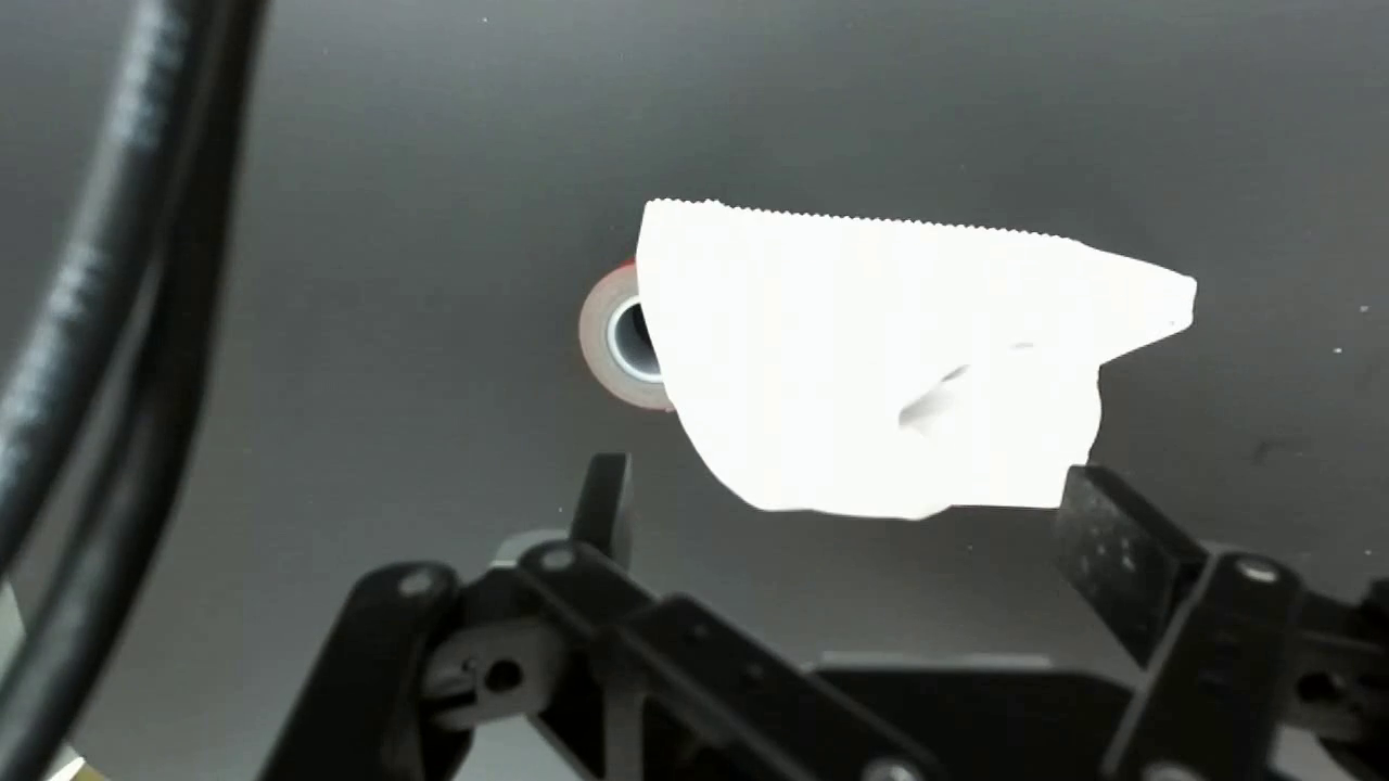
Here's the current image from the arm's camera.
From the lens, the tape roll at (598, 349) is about twenty-eight centimetres away.
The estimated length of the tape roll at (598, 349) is five centimetres.
